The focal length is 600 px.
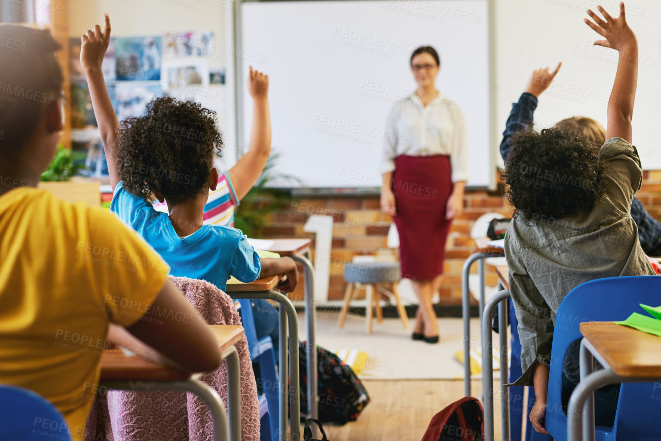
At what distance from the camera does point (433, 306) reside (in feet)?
13.1

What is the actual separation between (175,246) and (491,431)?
38.8 inches

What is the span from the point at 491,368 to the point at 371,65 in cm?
282

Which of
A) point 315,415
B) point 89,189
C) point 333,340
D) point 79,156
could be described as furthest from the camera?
point 79,156

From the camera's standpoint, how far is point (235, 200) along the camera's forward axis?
1919 mm

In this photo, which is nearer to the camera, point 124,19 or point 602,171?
point 602,171

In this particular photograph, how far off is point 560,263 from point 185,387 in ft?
2.72

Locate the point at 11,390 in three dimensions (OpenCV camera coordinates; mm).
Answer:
(-341, 182, 646)

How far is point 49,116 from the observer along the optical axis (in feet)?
2.66

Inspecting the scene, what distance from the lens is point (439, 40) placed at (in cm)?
405

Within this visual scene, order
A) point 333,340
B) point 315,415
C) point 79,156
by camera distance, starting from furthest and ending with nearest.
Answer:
1. point 79,156
2. point 333,340
3. point 315,415

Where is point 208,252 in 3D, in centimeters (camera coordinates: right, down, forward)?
(-27, 7, 135)

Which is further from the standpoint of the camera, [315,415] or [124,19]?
[124,19]

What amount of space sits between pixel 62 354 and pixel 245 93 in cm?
359

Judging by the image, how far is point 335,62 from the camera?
4152mm

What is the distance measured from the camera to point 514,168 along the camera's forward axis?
135 centimetres

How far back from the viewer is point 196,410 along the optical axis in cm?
112

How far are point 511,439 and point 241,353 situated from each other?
4.39 ft

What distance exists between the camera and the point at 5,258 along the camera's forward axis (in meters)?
0.73

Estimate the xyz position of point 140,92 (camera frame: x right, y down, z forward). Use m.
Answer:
(-1.33, -0.90, 4.24)

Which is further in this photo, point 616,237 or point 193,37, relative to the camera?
point 193,37

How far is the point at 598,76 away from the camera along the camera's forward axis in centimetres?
400

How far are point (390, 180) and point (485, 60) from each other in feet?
3.58
